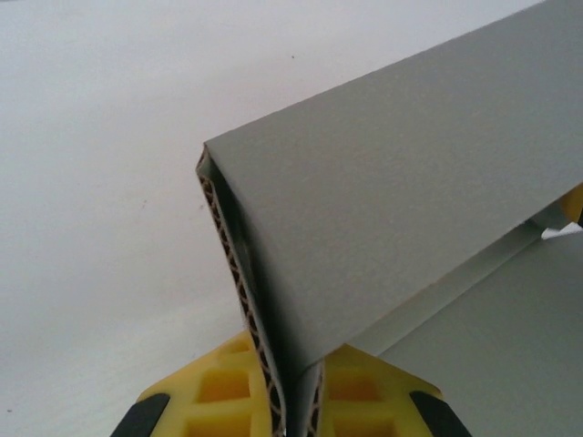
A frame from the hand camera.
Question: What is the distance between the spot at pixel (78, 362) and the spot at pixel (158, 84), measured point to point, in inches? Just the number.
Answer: 8.3

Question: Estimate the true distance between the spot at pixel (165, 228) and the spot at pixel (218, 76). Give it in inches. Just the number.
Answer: 5.6

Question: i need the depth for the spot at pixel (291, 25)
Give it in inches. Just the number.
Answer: 13.3

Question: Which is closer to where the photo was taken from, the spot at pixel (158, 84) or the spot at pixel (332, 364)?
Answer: spot at pixel (332, 364)

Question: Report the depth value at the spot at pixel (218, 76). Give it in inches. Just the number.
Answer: 11.8

